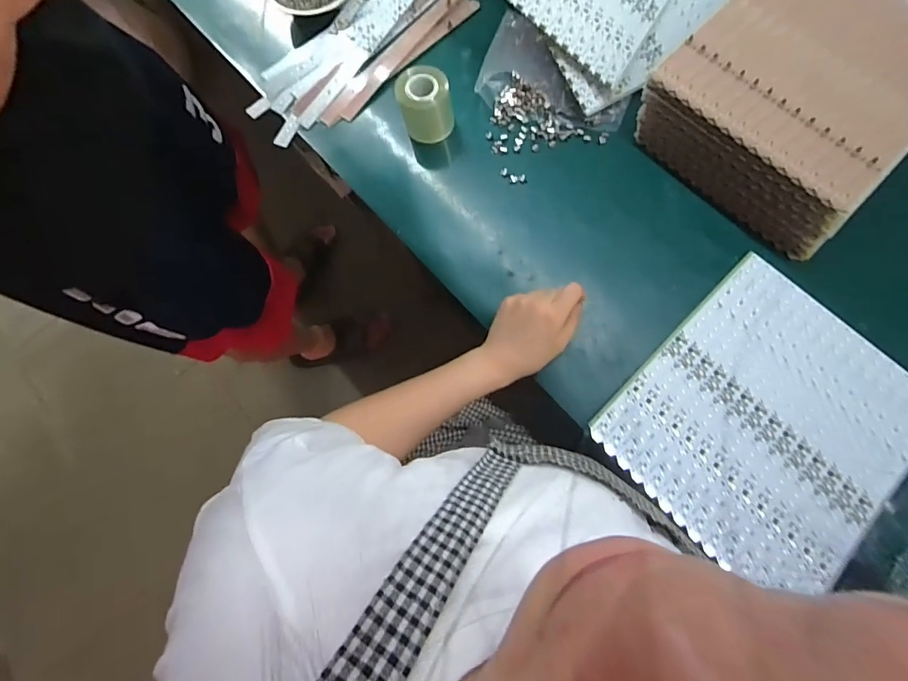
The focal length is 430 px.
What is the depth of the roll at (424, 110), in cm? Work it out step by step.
Edges: (424, 65), (424, 144)
Physical size ≈ 9.8 cm
Apparent size = 144 - 65 = 79 px
Depth = focal length · physical size / apparent size = 430 · 9.8 / 79 = 53.3 cm
